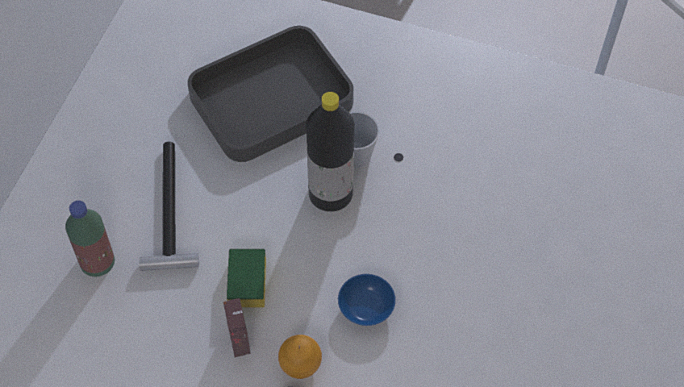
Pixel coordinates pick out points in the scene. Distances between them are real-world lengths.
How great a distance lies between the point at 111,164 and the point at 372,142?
0.525 m

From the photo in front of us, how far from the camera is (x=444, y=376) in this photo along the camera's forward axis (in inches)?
81.33

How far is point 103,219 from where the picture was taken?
7.334ft

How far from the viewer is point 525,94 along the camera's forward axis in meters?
2.402

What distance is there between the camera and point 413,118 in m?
2.367

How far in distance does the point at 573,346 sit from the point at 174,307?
0.740m

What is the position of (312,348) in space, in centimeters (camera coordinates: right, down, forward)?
(-5.2, 27.4, 202.1)

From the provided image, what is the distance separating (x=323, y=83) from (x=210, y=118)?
26.0cm

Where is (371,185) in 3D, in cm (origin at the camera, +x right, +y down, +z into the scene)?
(5.9, -1.5, 228.0)

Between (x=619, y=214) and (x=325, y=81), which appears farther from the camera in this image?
(x=325, y=81)

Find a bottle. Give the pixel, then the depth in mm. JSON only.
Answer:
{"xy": [330, 155], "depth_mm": 2079}

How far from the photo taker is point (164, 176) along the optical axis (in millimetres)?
2262

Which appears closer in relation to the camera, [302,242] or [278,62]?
[302,242]

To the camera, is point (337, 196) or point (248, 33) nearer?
point (337, 196)

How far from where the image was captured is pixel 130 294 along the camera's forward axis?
2.150 metres

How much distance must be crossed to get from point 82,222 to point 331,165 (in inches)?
18.07

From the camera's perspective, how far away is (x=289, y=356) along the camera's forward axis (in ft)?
6.601

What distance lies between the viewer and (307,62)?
2.440m
